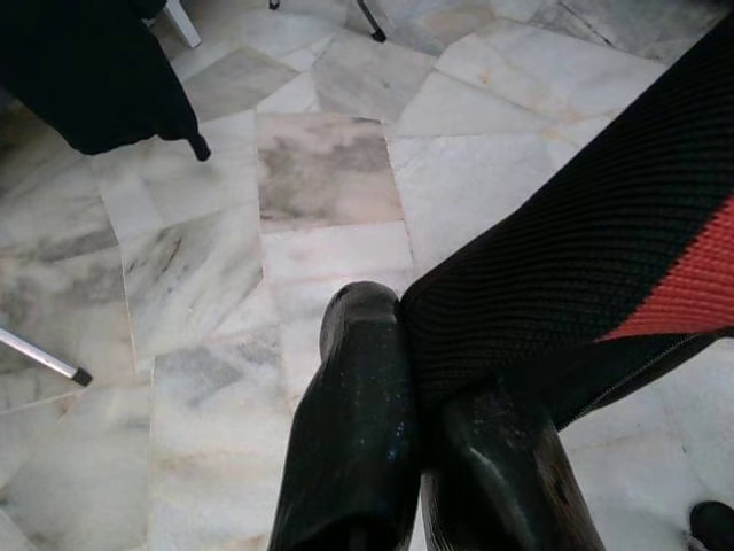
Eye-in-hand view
### What's the camera depth reading for the spot at <220, 193>? No need to be exact. Don't use digits.
One hundred five centimetres

### Compute the depth of the spot at <307, 49> in camera coordinates. No need to be exact. Don't use digits.
One hundred twenty-two centimetres

### Is the spot at <188, 162> in front of the spot at <157, 481>, as seen from the camera?
No

### For this photo, is the spot at <73, 445> or the spot at <642, 28> closer to the camera?
The spot at <73, 445>

